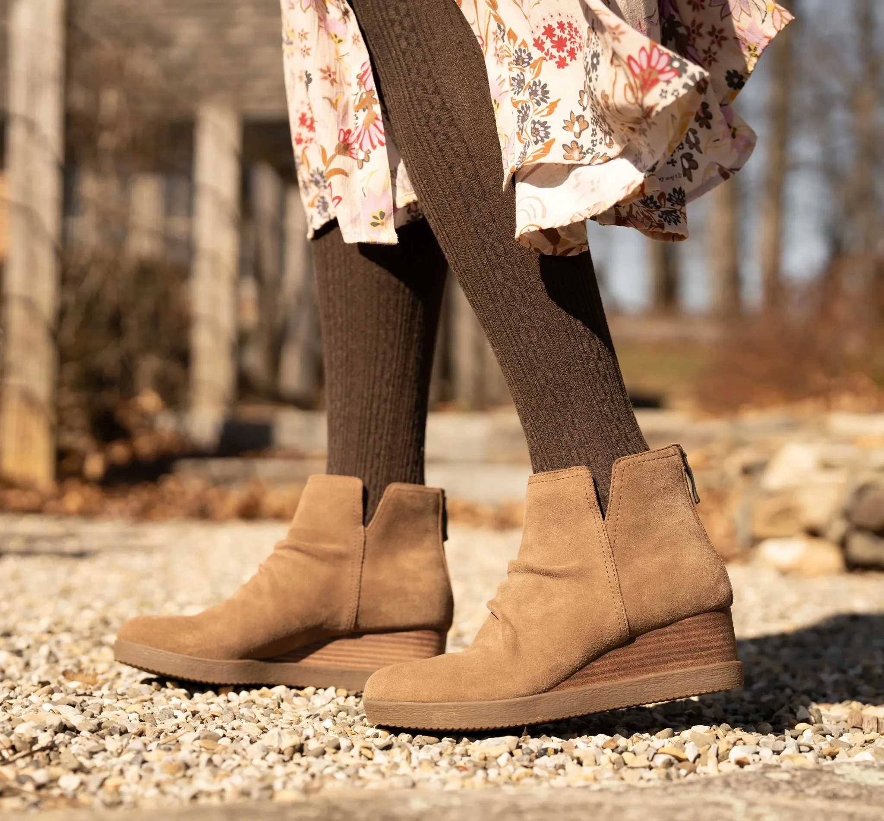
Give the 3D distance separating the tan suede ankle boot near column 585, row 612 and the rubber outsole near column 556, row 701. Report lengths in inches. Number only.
2.5
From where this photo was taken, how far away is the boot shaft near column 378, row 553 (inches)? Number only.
45.6
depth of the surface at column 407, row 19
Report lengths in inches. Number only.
41.5
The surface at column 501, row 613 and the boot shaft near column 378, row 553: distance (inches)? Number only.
5.5
